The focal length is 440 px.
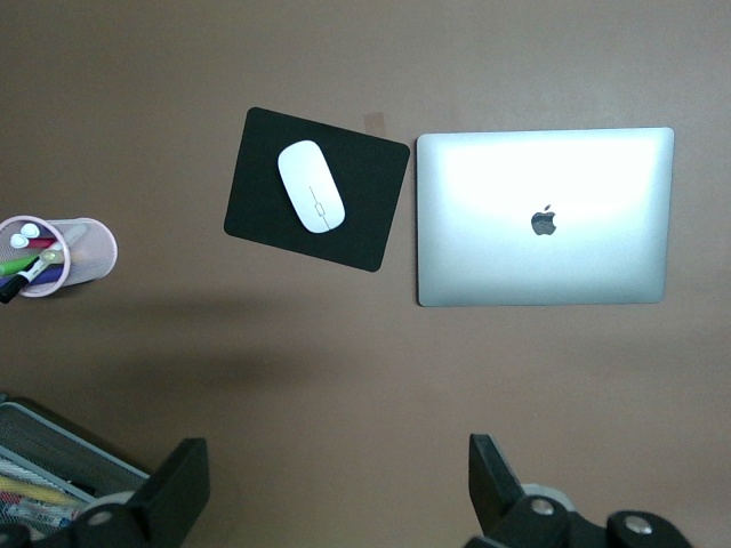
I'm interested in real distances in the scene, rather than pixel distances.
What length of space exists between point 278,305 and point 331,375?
11.5 cm

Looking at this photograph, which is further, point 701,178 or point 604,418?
point 604,418

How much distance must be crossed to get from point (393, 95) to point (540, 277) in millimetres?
286

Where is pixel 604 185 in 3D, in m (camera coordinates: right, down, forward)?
(0.283, -0.112, 0.528)

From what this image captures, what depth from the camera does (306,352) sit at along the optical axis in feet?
1.903

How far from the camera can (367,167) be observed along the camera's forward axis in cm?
54.3

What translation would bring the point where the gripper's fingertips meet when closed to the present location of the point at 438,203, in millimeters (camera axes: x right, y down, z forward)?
(94, -154, 375)

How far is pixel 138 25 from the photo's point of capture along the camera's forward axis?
1.748 feet

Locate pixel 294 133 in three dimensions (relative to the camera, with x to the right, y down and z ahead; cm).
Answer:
(-9.2, -17.9, 54.1)

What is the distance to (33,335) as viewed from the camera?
59.5 centimetres

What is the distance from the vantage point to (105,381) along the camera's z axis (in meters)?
0.600

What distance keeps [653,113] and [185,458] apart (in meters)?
0.604

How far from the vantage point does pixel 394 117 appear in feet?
1.752

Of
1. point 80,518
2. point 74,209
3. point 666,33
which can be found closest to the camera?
point 80,518

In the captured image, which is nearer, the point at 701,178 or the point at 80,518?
the point at 80,518

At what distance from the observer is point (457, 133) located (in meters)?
0.532

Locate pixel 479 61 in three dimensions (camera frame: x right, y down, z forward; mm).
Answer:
(130, -258, 520)

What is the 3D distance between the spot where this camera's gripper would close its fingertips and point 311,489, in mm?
503

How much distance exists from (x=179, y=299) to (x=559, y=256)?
486 millimetres

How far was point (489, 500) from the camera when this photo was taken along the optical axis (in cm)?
12.2

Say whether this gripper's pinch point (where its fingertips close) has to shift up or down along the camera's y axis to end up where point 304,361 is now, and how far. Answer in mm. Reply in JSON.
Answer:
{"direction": "down", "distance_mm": 46}

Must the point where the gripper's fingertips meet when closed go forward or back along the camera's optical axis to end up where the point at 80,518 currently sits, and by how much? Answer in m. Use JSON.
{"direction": "back", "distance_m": 0.061}

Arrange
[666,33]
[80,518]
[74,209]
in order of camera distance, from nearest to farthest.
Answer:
[80,518] → [666,33] → [74,209]

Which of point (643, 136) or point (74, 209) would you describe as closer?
point (643, 136)

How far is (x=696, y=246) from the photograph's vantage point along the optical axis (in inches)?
21.17

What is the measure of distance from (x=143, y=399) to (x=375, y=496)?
1.128 feet

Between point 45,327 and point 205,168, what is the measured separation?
1.021 ft
